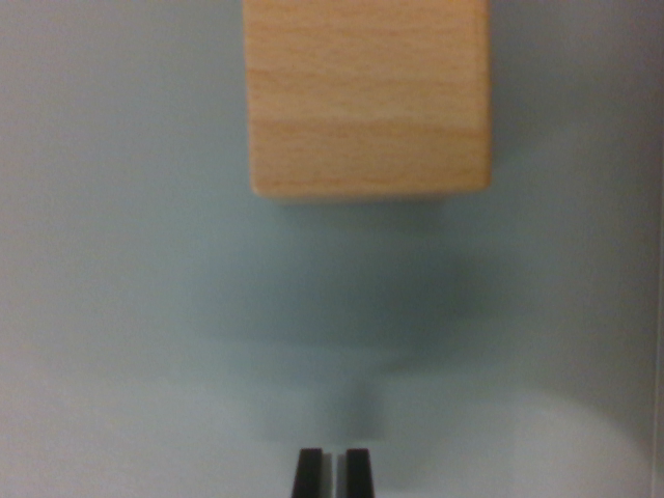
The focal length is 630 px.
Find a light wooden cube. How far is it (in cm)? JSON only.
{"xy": [367, 90], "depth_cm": 11.3}
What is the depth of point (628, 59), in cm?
15.5
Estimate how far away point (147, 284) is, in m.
0.158
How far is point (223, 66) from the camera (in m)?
0.154
